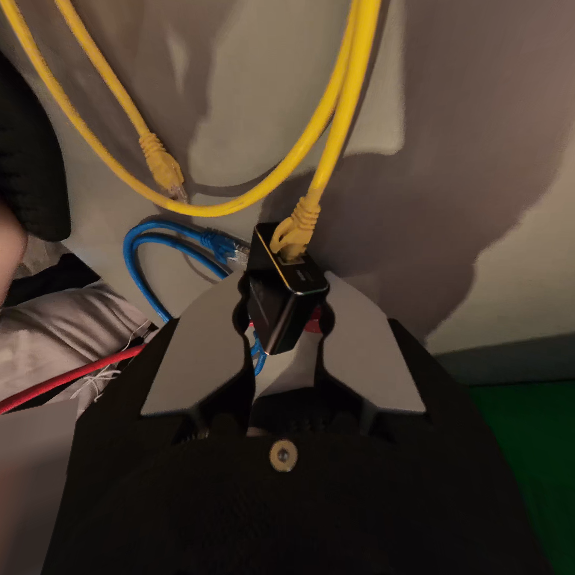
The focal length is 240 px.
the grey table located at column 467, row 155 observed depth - 8.8 centimetres
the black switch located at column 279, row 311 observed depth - 11.3 centimetres
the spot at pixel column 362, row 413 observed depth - 6.4 centimetres
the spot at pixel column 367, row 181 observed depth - 10.8 centimetres
